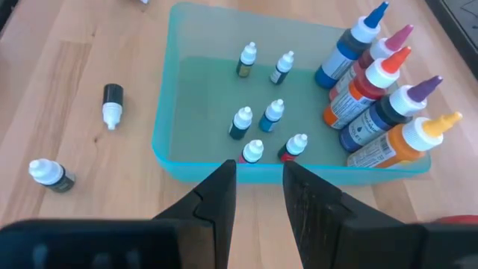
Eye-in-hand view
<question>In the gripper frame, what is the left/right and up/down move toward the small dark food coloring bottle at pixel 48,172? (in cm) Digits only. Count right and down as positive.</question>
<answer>-15.4, 3.6</answer>
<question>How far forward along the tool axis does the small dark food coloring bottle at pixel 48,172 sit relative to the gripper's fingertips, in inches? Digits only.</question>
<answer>2.5</answer>
